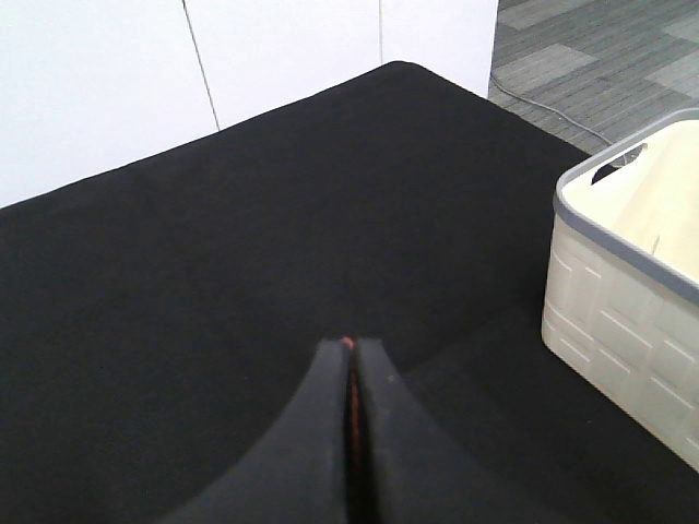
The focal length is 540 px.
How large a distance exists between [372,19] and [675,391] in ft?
2.971

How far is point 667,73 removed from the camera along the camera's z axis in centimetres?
239.0

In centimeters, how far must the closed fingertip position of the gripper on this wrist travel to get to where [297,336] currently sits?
54.7

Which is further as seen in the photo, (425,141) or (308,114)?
(308,114)

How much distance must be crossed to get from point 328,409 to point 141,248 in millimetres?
775

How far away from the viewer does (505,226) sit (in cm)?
76.9

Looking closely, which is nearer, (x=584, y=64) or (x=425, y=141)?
(x=425, y=141)

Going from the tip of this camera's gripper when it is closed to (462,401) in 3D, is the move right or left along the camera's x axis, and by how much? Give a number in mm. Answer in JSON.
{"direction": "right", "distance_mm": 122}

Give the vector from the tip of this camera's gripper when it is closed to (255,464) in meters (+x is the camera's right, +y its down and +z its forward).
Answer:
(-0.012, -0.002, -0.049)

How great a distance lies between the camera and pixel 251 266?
752mm

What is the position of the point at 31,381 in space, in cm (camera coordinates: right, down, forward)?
(-37.3, 17.0, 64.2)

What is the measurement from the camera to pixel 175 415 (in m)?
0.592

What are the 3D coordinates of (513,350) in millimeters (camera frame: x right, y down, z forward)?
(189, 129, 616)

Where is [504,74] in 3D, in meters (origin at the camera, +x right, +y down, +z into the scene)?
(0.727, -0.758, 2.520)

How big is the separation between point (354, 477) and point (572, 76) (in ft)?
8.731

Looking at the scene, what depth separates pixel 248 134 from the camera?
1.011m

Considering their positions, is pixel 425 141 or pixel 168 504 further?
pixel 425 141

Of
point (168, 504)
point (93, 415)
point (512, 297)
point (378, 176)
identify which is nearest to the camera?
point (168, 504)

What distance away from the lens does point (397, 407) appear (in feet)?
0.288

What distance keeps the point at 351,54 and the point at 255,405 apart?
2.601ft

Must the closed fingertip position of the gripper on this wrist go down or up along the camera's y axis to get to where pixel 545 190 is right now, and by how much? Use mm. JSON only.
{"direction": "up", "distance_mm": 104}

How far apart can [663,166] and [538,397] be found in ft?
0.964

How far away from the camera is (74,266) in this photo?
0.783 m

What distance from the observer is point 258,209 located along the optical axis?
2.777 ft

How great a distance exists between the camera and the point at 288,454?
74 millimetres

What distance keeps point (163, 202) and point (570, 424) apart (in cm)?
66.7

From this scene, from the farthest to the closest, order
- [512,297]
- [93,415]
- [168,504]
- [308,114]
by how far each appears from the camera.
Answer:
[308,114] > [512,297] > [93,415] > [168,504]
